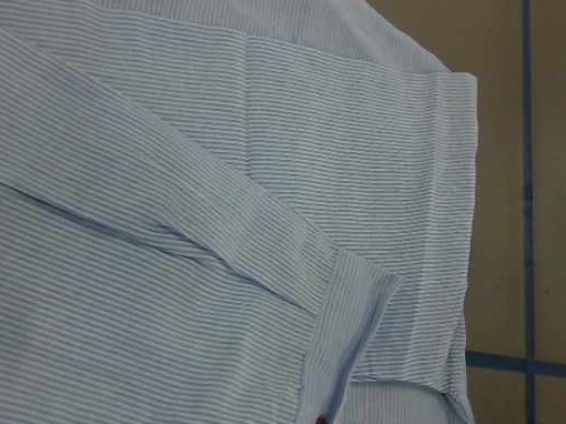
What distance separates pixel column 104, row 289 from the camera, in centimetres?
22.5cm
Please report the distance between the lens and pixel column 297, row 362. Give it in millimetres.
264mm
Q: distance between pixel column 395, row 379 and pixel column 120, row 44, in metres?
0.235m
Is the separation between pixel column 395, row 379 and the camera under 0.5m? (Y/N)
Y
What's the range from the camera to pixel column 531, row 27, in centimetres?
44.4cm
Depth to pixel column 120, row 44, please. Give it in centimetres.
25.2cm
